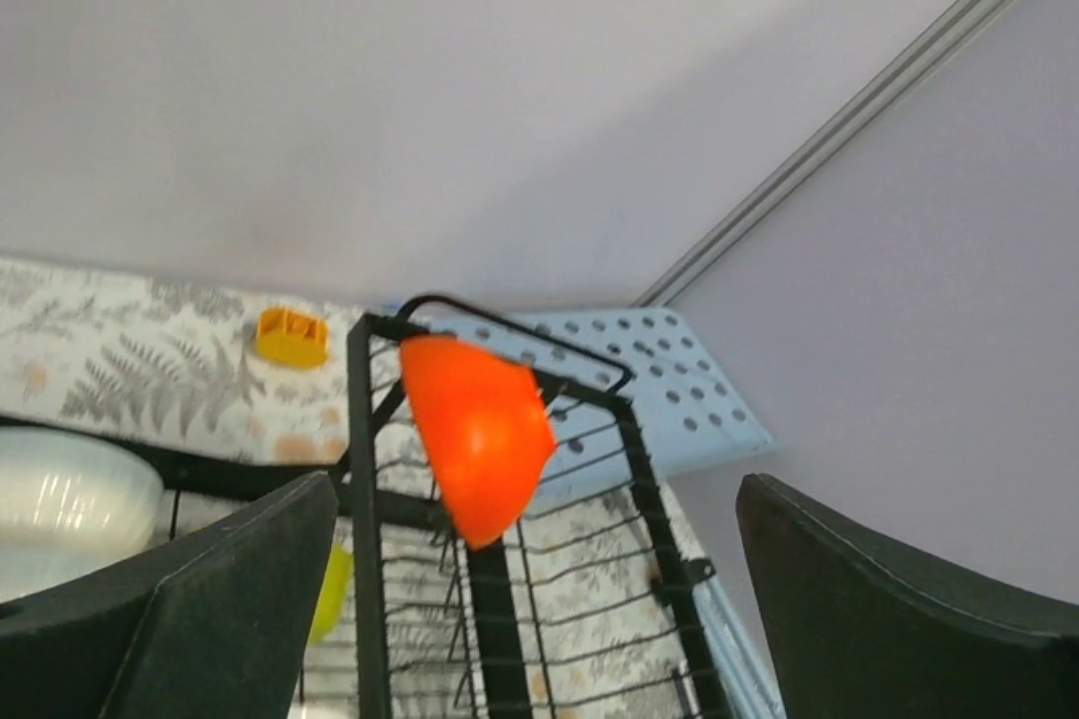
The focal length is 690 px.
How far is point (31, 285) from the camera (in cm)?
52.5
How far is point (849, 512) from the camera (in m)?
0.832
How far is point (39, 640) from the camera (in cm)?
6.2
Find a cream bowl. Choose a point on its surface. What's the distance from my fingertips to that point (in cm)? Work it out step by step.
Where the fingertips would meet: at (539, 480), depth ≈ 14.9 cm
Cream bowl: at (52, 489), depth ≈ 34.2 cm
Forward = object depth - fingertip depth = 34.2 - 14.9 = 19.3 cm
Right of the fingertips ≈ -24.7 cm
Down from the fingertips ≈ 2.9 cm
Total distance = √(forward² + right² + down²) = √(19.3² + (-24.7)² + 2.9²) = 31.5 cm
